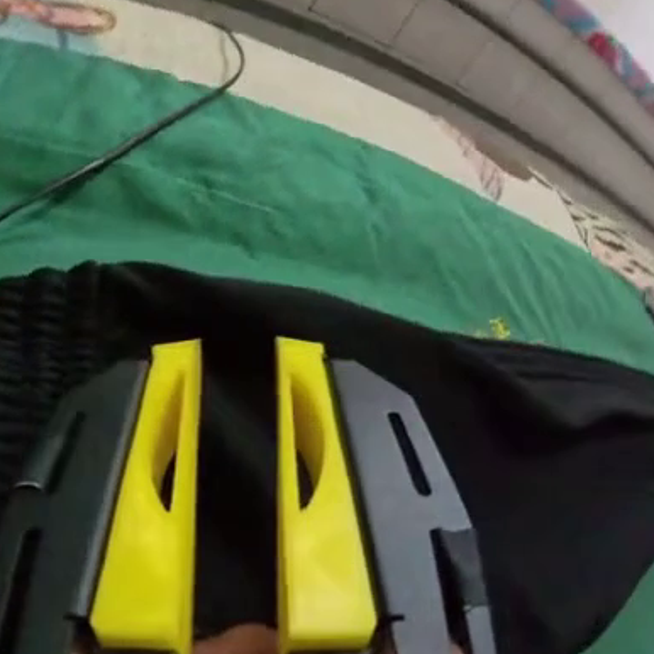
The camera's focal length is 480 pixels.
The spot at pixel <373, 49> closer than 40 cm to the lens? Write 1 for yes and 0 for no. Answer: 0
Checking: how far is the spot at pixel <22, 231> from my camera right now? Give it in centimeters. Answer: 26.8 cm
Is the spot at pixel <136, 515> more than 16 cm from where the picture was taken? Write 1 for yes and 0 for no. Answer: 0
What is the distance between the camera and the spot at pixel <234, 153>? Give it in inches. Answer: 15.3 in
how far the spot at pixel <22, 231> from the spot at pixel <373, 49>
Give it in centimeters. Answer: 101.0 cm
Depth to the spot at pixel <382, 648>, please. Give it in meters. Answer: 0.061 m
